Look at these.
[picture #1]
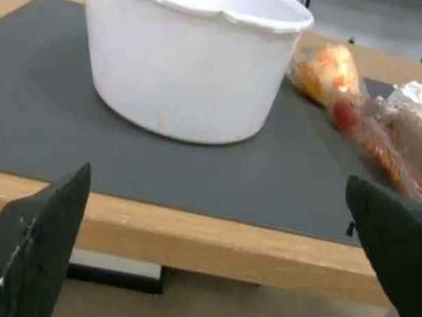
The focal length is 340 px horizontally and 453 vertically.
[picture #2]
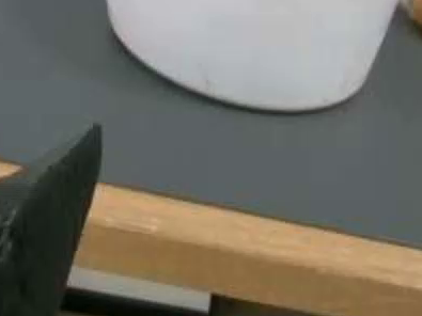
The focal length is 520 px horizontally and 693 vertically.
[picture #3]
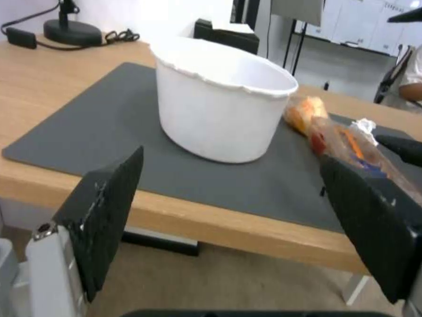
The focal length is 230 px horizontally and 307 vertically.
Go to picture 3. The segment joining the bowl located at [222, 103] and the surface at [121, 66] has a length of 38.0 cm.
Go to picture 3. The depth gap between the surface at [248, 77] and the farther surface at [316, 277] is 84.8 cm.
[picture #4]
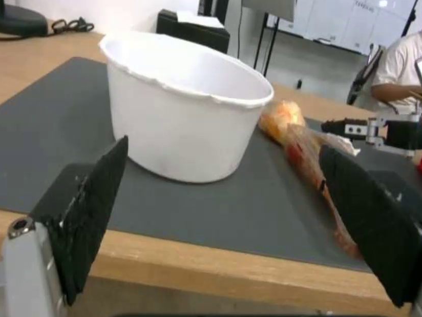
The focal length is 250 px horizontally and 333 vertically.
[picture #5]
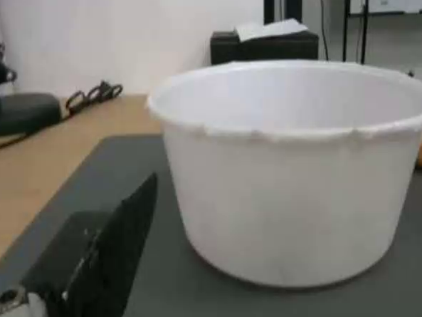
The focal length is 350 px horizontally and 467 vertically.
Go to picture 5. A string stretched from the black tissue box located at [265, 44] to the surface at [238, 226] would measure 43.4 cm.
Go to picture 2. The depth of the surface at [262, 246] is 24.0 cm.
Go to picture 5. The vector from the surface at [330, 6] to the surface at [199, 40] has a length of 212.8 cm.
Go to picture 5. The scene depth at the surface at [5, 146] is 54.7 cm.
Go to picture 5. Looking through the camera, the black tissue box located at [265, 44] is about 61.2 cm away.
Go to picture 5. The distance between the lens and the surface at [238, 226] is 22.6 cm.
